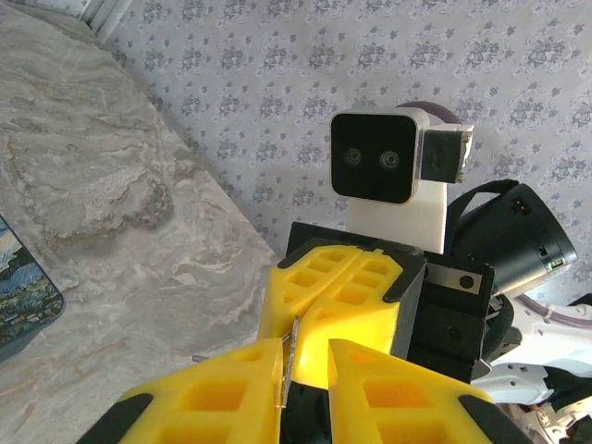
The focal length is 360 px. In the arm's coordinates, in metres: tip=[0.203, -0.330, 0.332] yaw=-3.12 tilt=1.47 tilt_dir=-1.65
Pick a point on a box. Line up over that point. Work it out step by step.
Box: at (23, 290)
Where the gripper would land: below the picture
Error right in the picture ≈ -0.070 m
Error up in the picture ≈ 0.139 m
Picture right, in the arm's axes = (cos(yaw), sin(yaw)) = (cos(-3.12), sin(-3.12)) = (-1.000, -0.022)
Picture up, in the arm's axes = (-sin(yaw), cos(yaw)) = (0.022, -1.000)
Move = error right × picture right + error up × picture up = -0.070 × (-1.000, -0.022) + 0.139 × (0.022, -1.000) = (0.073, -0.137) m
New position = tip + move = (0.203, -0.330) + (0.073, -0.137) = (0.276, -0.467) m
Length of the move = √(0.073² + (-0.137)²) = 0.155 m
Lined up already (within 0.02 m)? 0.155 ≥ 0.02, so no
